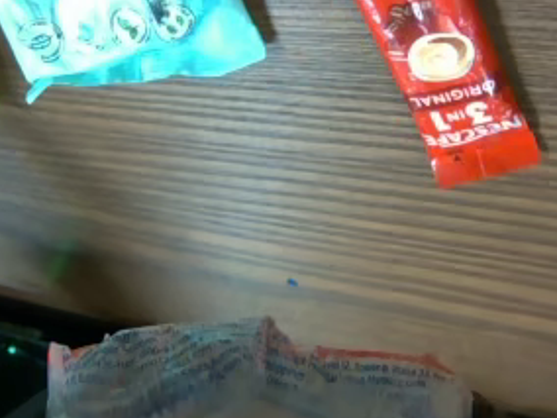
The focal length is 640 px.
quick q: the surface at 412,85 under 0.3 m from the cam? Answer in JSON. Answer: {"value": true}
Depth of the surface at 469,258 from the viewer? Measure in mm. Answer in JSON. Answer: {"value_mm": 263}
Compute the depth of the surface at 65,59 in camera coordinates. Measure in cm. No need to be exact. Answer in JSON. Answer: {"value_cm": 20}
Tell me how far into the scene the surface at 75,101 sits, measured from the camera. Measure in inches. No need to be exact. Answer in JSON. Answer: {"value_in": 10}
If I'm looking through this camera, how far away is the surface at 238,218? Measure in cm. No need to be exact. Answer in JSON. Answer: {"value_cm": 29}
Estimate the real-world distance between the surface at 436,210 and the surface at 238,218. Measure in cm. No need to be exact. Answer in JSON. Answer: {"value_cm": 9}
